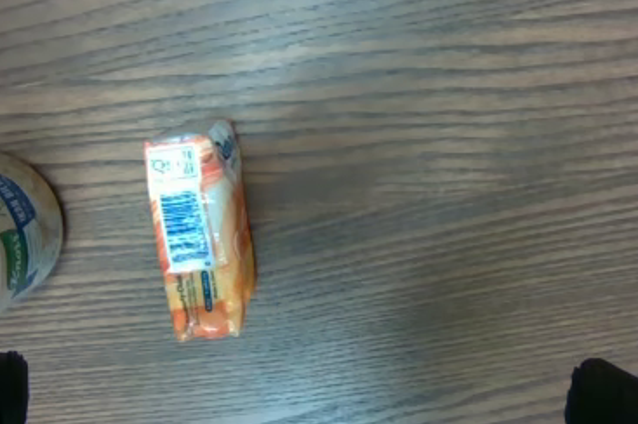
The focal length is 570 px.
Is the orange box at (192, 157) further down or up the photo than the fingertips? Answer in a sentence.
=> The orange box at (192, 157) is further up in the photo.
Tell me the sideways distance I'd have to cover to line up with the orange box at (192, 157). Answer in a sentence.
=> To be in line with the orange box at (192, 157), the fingertips should slide 37mm left.
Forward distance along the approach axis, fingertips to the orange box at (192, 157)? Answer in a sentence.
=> Along where the gripper points, the separation between its tips and the orange box at (192, 157) is 104mm.
